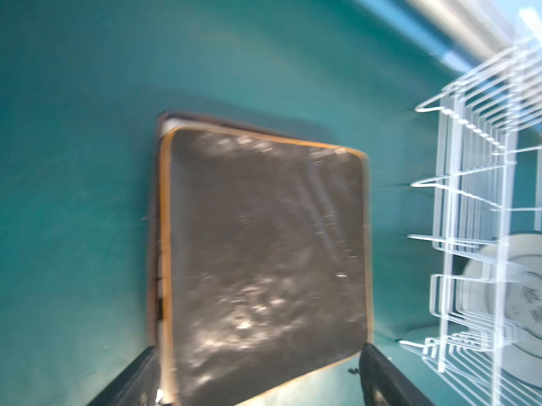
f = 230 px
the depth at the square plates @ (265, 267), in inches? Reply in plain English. From the lens, the square plates @ (265, 267) is about 7.9in away.
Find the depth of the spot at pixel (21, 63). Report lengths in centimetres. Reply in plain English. The spot at pixel (21, 63) has a depth from the camera of 15.8cm.
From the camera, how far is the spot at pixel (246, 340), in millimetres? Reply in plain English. Measured from the camera, the spot at pixel (246, 340) is 185mm away.
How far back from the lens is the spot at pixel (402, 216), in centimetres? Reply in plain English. The spot at pixel (402, 216) has a depth from the camera of 35.2cm.
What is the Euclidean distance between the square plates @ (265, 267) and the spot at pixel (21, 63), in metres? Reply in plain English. The Euclidean distance from the square plates @ (265, 267) to the spot at pixel (21, 63) measures 0.225m.
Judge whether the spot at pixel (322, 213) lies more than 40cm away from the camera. No
